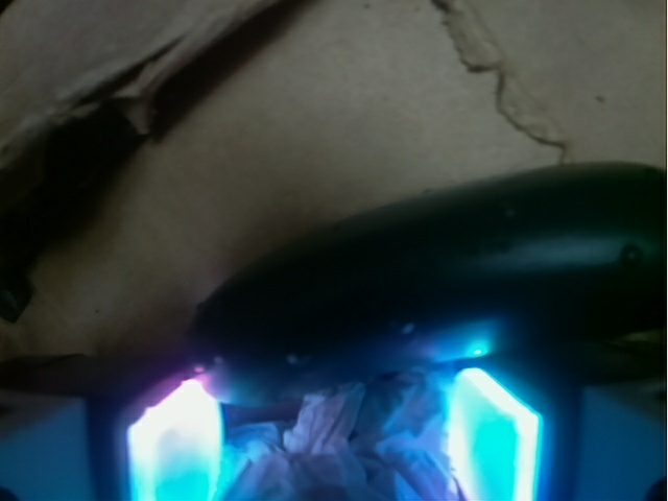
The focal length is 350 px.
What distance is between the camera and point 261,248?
62 millimetres

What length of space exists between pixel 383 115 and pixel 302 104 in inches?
0.53

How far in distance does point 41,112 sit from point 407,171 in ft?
0.219

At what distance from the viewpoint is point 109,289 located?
6.5 cm

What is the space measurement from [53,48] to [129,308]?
0.050 m

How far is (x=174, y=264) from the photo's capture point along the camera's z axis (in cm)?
6.4

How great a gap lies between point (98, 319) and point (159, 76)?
0.048 meters

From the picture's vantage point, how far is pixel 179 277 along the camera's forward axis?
0.064 m

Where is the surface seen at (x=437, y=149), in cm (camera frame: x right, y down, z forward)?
(2.0, -1.7, 5.6)

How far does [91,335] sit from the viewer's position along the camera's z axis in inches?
2.66

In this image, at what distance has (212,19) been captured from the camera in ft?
0.181

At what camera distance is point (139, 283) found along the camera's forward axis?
0.213 ft

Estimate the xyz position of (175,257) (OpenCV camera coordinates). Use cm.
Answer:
(-2.6, 0.0, 6.3)

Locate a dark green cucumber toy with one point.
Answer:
[438,283]

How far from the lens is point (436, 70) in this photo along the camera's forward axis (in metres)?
0.054

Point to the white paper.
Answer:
(337,435)
